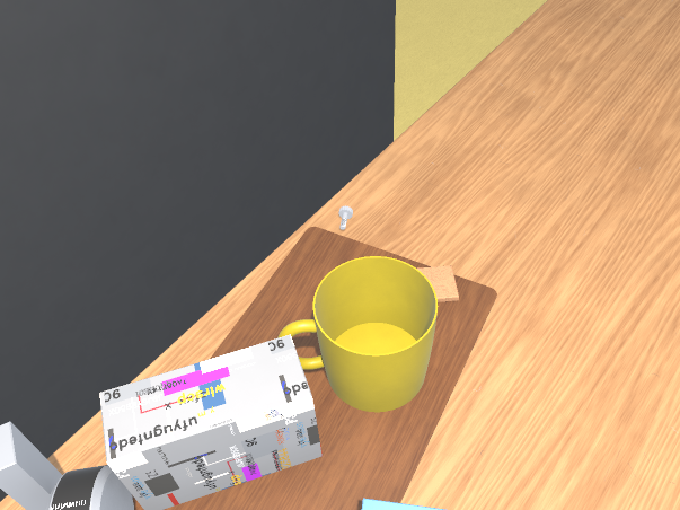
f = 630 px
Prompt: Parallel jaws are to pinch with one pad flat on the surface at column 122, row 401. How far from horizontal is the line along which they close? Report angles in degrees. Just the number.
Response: 90

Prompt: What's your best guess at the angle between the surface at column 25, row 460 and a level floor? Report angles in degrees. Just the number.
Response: 90

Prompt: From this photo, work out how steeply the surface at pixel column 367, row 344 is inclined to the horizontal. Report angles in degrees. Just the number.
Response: 0

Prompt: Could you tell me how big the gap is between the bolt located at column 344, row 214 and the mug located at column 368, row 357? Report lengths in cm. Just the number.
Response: 12.0

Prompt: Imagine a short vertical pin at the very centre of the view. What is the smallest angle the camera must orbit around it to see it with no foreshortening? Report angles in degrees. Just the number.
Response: 48

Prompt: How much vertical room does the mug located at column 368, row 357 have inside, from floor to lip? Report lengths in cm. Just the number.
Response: 8.4

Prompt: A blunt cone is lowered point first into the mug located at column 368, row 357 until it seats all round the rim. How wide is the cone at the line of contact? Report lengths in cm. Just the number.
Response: 9.0

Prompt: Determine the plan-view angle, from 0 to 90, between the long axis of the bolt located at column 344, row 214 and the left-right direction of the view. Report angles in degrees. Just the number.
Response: 81

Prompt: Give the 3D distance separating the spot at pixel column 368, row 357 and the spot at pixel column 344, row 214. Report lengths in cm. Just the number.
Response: 23.8

